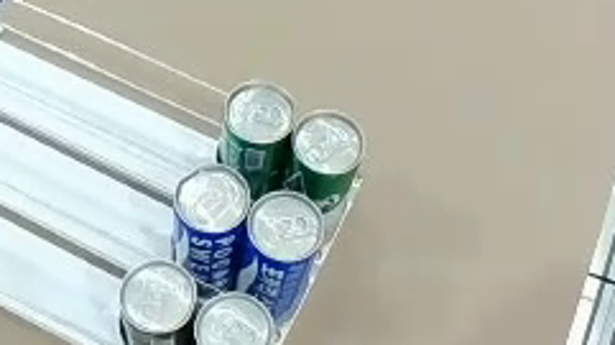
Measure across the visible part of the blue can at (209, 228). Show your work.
Actual size ≈ 4.4 cm
Edge pixels: (177, 228), (243, 228)
Size in pixels = 243 - 177 = 66 px
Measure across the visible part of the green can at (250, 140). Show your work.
Actual size ≈ 4.7 cm
Edge pixels: (224, 139), (290, 143)
Size in pixels = √((290 - 224)² + (143 - 139)²) = 66 px
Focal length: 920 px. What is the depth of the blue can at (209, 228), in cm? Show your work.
Distance from the camera = focal length × actual size / size in pixels = 920 × 4.4 / 66 = 61.3 cm
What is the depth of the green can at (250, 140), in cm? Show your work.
Distance from the camera = focal length × actual size / size in pixels = 920 × 4.7 / 66 = 65.5 cm
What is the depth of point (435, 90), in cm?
82.3
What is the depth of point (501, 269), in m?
0.742
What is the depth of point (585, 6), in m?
0.873
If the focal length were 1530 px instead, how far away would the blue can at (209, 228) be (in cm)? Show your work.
Distance from the camera = focal length × actual size / size in pixels = 1530 × 4.4 / 66 = 102.0 cm
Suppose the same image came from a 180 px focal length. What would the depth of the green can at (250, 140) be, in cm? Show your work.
Distance from the camera = focal length × actual size / size in pixels = 180 × 4.7 / 66 = 12.8 cm
